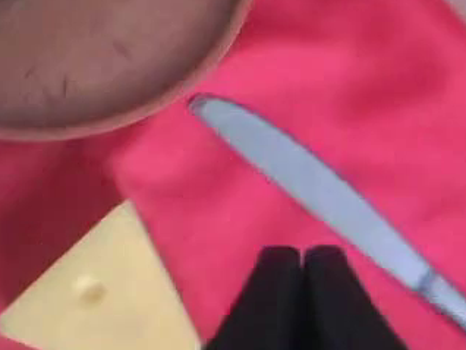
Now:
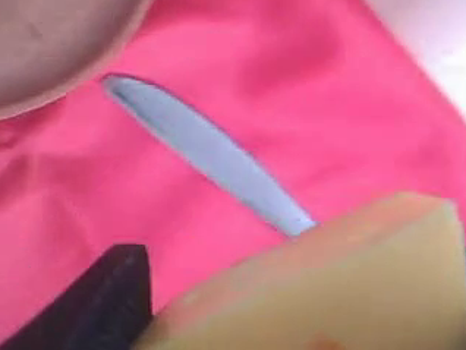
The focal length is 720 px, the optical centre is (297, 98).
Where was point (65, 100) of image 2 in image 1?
[152, 119]
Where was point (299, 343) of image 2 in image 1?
moved
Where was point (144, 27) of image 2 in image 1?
[234, 48]
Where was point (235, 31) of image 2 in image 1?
[332, 54]
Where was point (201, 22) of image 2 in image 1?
[296, 44]
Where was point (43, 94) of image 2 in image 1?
[130, 113]
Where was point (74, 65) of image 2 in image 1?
[162, 83]
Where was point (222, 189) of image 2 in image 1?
[321, 226]
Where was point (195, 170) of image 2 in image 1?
[292, 204]
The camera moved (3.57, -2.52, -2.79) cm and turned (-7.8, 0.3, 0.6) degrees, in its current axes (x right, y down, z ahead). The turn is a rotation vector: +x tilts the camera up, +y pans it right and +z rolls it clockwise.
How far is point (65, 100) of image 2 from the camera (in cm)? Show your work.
Match in image 1: (152, 119)
Lens distortion: small
Corrected for the turn = (152, 119) rotated by (7.8, -0.3, -0.6) degrees = (147, 22)
Disparity in x = 147 - 65 = 82 px
Pixels from centre = 147 - 297 = -150 px
Depth = (focal length · move right - pixels from centre · move ahead) / disparity = (720 · 3.57 - (-150) · (-2.79)) / 82 = (2570.4 - 418.5) / 82 = 2151.9 / 82 = 26.2 cm
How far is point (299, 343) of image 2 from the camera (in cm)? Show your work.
Match in image 1: it moved, so can't triangulate
Depth by eye ≈ 8.8 cm
